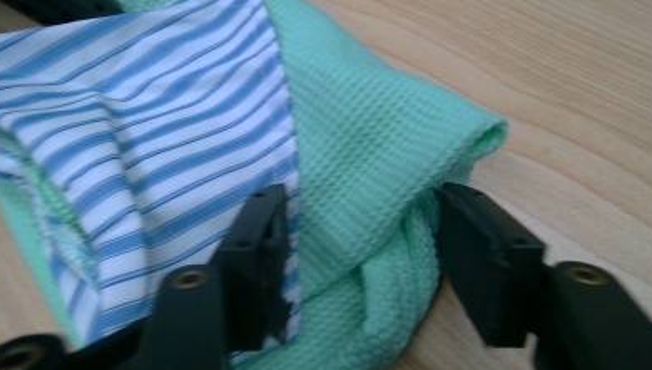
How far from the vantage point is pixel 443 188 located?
88mm

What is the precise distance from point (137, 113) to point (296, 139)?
0.159 ft

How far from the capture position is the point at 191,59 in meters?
0.125

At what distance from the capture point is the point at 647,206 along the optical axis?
11.0 cm

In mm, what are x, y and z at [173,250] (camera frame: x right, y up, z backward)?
(-37, -16, -88)

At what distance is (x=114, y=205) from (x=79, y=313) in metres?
0.025

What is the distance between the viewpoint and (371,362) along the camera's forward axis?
0.263 feet

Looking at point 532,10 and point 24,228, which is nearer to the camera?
point 24,228

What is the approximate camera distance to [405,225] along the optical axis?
0.090 metres

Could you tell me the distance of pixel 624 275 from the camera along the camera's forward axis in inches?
4.03

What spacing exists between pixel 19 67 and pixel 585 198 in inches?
7.42

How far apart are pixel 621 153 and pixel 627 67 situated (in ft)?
0.128

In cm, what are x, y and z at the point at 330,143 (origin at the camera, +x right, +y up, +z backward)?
(0.1, 1.1, -9.4)

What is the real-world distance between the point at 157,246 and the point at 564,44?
15.9 cm

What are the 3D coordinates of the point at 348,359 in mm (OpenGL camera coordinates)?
(5, -39, -80)

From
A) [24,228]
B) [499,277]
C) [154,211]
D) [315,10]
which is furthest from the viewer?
[315,10]

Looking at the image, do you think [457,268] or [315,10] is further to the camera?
[315,10]

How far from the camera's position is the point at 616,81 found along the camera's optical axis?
13.1 centimetres

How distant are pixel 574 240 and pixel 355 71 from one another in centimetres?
8.2

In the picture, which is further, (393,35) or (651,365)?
(393,35)

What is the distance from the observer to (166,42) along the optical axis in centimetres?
13.3

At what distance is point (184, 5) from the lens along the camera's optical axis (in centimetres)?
13.4

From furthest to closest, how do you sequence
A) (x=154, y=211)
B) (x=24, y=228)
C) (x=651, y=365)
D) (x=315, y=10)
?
(x=315, y=10), (x=24, y=228), (x=154, y=211), (x=651, y=365)
